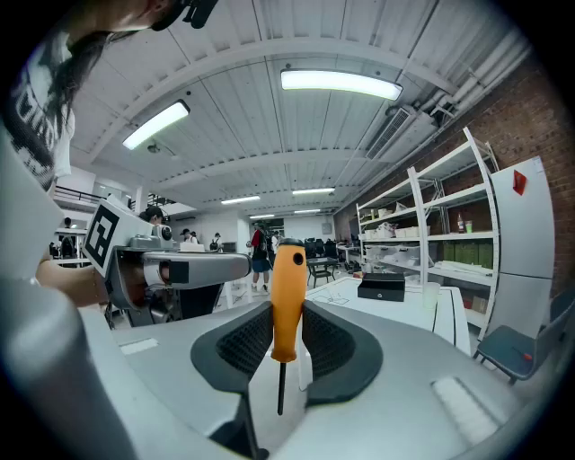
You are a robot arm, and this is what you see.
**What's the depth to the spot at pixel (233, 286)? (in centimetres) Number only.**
340.7

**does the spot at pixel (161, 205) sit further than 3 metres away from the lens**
Yep.

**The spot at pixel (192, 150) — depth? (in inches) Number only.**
80.0

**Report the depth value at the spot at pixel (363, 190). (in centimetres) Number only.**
400.9

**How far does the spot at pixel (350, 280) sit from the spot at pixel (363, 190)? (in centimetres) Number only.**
405.1

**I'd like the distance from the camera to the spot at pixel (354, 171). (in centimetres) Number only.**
343.1

